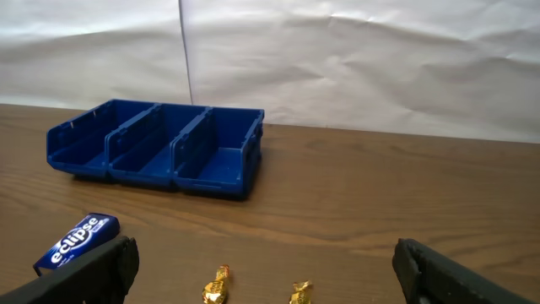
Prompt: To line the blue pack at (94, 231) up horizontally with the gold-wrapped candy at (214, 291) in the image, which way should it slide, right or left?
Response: right

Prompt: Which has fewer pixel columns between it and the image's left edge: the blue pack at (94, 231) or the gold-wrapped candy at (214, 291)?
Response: the blue pack

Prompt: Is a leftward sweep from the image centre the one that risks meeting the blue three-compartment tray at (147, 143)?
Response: yes

